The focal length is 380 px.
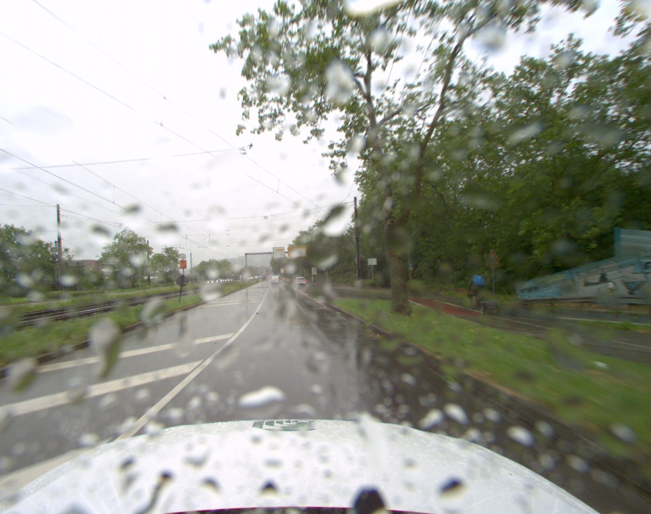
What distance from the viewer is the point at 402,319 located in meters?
11.3

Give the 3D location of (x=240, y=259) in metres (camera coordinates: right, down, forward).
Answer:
(-16.88, 0.60, 72.49)

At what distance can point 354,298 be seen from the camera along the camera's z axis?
22.1 m

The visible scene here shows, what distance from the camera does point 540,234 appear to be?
22.4 m

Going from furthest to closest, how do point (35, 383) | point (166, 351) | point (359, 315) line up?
point (359, 315) → point (166, 351) → point (35, 383)

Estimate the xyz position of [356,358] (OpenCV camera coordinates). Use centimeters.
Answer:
(52, 185, 705)

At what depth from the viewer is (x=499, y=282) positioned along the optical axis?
28257mm

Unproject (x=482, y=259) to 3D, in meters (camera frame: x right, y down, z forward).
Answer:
(11.45, 0.27, 30.28)

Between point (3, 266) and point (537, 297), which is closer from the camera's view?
point (537, 297)

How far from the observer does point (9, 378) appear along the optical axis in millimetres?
5351

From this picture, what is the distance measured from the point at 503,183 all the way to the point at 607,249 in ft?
27.7

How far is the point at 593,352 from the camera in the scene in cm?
776

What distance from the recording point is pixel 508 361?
5.98 metres

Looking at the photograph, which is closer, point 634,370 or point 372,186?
point 634,370

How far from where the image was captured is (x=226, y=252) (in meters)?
71.7

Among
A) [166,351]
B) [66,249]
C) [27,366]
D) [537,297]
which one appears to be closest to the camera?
[27,366]

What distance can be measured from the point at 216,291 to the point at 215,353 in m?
25.8

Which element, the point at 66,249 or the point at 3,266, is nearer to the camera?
the point at 3,266

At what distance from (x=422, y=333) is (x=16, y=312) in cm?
1895

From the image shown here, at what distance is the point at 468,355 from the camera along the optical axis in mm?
6417

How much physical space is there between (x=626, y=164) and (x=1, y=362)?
32519mm

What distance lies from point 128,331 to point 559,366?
10132 millimetres

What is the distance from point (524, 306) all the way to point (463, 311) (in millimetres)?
6749
